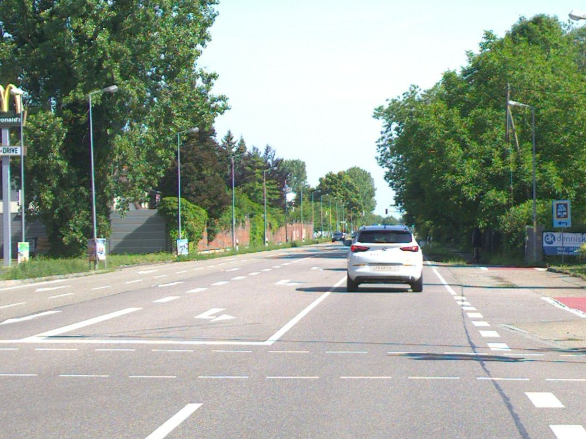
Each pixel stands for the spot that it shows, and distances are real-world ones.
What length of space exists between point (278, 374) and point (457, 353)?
3955 millimetres

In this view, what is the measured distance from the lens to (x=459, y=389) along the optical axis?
17.8m

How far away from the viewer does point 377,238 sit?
44.7 metres

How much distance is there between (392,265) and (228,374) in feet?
82.5

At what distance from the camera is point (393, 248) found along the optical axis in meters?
44.5

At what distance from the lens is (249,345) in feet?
80.8

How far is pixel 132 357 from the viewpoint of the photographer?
2209cm

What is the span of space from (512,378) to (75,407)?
203 inches

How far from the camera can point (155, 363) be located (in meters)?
21.2

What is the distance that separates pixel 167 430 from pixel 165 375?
5303mm

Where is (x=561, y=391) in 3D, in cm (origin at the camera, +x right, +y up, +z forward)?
(254, -162, 1790)

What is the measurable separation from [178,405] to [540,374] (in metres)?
5.05

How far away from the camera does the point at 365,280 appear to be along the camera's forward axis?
45.1 m

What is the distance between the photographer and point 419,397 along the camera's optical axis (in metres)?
17.0

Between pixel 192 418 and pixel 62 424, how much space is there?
1050 mm

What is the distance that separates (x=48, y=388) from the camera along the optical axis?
17.9 m

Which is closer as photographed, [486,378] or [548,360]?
[486,378]

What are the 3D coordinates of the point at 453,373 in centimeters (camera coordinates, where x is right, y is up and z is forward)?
(167, -160, 1974)

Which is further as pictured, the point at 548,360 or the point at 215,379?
the point at 548,360

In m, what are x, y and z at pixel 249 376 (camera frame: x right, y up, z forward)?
(-0.45, -1.60, 19.56)
